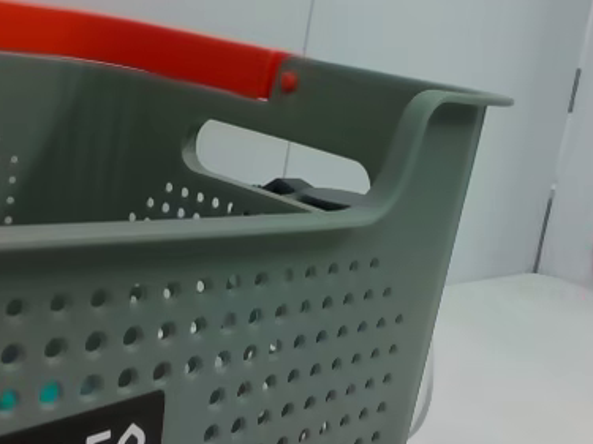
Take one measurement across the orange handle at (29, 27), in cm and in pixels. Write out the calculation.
Real size ~ 2.3 cm
Edge pixels: (26, 53), (33, 4)
Apparent size = sqrt((33 - 26)**2 + (53 - 4)**2) = 49 px
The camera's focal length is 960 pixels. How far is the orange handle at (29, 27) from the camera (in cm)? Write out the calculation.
Distance = focal length * real size / apparent size = 960 * 2.3 / 49 = 45.1 cm
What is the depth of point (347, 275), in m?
0.281
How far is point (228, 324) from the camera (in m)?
0.248
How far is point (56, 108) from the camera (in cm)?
47.5
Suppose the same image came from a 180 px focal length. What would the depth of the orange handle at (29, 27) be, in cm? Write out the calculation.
Distance = focal length * real size / apparent size = 180 * 2.3 / 49 = 8.4 cm
